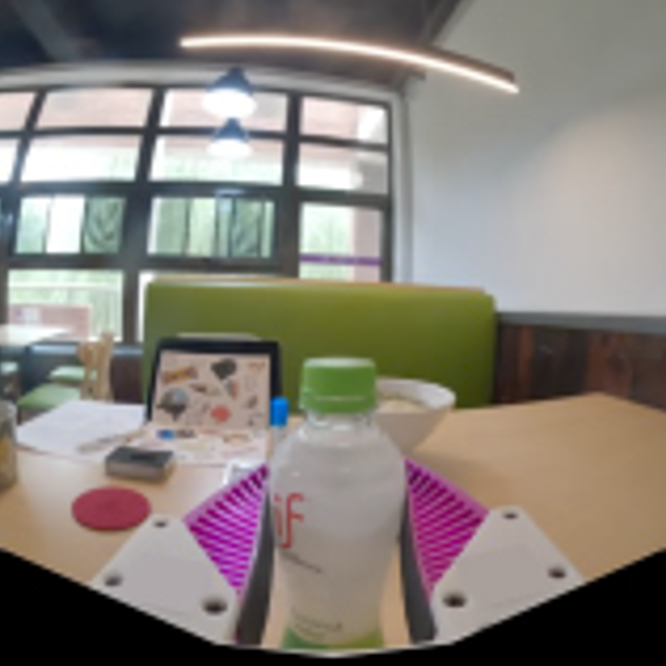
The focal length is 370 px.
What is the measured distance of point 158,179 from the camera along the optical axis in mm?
2746

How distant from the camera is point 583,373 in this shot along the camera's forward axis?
35.28 inches

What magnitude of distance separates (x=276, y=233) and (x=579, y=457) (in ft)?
9.843

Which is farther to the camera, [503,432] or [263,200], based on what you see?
[263,200]

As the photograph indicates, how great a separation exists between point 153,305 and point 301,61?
9.168ft

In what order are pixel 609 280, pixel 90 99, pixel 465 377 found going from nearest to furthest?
pixel 609 280 < pixel 465 377 < pixel 90 99

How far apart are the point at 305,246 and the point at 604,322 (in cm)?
270.0

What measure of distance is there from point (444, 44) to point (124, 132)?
9.193 ft

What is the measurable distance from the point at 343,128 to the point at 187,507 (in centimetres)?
361.7

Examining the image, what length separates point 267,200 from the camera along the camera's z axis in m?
3.064

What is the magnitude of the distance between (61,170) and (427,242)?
10.749 ft

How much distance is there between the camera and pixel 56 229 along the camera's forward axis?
2.438m

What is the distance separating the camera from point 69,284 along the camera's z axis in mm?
2582

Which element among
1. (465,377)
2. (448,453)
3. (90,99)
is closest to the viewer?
(448,453)

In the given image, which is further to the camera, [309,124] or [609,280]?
[309,124]

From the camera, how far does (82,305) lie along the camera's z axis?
265.3cm

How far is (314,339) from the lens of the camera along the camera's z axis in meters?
1.268

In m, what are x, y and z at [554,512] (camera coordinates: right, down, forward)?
(0.240, 0.197, 0.311)

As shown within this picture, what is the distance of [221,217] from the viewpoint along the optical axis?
2.960 metres

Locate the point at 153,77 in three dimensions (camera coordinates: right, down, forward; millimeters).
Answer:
(-1657, -2333, 2468)

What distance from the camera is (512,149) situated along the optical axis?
1555 millimetres

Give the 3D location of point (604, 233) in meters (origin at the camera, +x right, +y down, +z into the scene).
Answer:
(0.987, -0.351, 1.028)

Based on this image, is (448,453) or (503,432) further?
(503,432)
